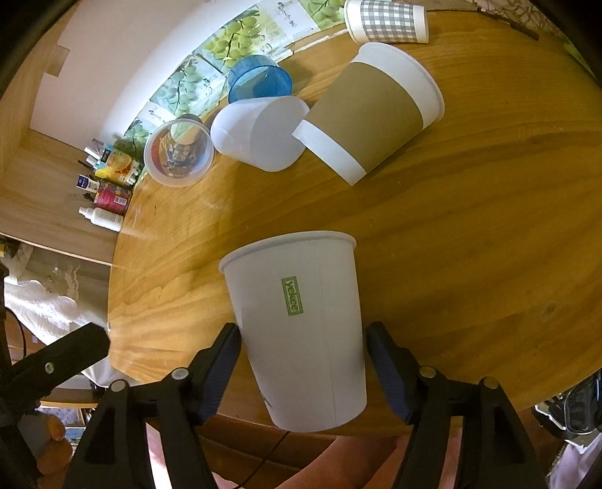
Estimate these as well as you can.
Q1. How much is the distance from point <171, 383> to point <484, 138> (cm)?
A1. It comes to 22.4 cm.

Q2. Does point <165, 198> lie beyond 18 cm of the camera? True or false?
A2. true

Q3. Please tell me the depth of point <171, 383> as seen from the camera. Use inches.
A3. It's 2.5 in away.

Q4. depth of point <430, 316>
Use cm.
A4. It's 11.5 cm away.

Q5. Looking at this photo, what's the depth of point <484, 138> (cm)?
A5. Roughly 11.0 cm.

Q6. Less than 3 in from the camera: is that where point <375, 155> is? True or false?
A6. false

